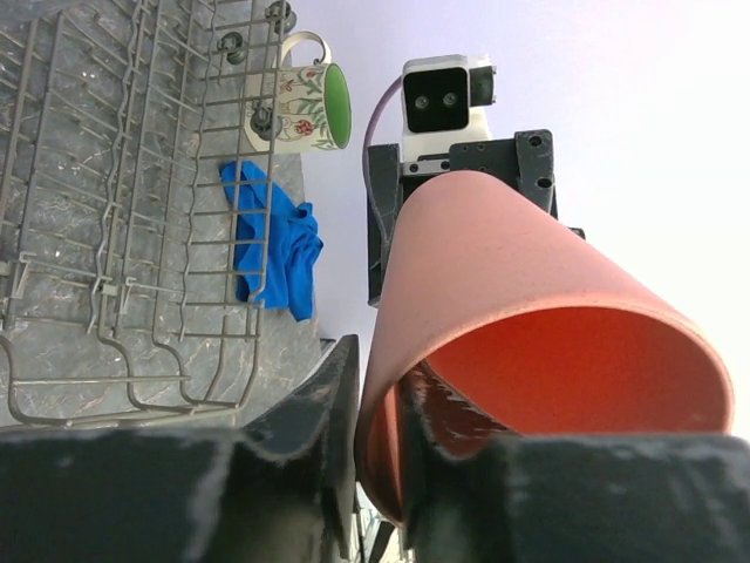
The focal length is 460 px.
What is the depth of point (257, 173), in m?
0.564
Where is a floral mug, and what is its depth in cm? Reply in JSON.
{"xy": [313, 106], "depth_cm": 53.2}
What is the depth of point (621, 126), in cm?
65.7
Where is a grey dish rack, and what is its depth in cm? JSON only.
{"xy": [125, 100], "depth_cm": 36.5}
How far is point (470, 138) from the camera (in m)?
0.299
